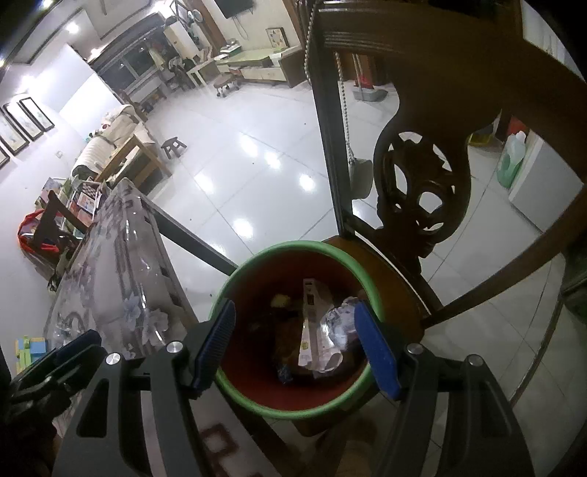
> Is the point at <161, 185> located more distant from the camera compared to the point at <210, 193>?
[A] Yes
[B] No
[A] Yes
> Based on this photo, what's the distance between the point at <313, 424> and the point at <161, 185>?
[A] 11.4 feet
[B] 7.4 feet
[B] 7.4 feet
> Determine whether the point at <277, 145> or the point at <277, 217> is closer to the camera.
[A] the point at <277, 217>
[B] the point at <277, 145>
[A] the point at <277, 217>
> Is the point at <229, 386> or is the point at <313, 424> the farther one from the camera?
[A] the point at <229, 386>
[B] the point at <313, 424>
[B] the point at <313, 424>
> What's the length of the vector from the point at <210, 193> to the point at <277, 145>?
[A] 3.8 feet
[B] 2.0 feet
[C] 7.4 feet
[B] 2.0 feet
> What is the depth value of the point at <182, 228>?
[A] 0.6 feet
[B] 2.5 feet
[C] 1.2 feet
[B] 2.5 feet
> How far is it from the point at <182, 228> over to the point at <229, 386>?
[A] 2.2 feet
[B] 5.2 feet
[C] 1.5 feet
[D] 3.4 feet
[A] 2.2 feet
